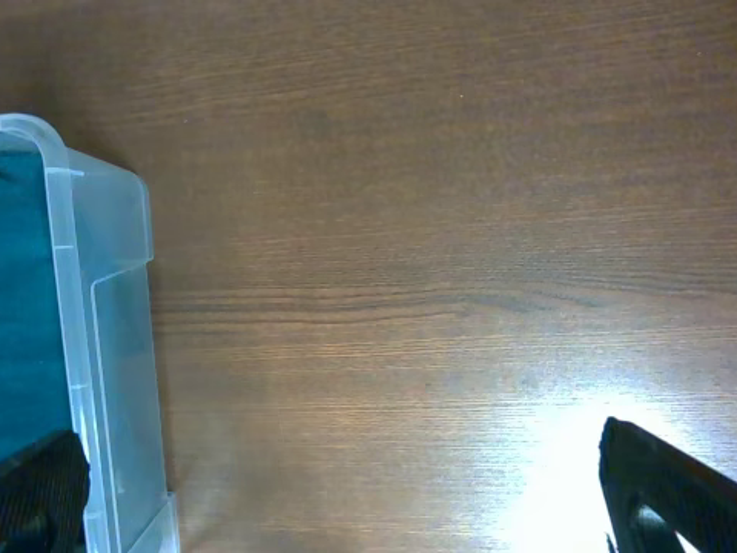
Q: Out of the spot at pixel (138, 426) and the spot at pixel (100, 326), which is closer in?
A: spot at pixel (100, 326)
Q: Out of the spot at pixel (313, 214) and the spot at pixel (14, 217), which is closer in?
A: spot at pixel (14, 217)
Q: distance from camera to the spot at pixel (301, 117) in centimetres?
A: 38.4
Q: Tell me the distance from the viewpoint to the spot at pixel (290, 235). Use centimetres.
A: 39.4
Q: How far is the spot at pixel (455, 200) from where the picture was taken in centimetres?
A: 38.6
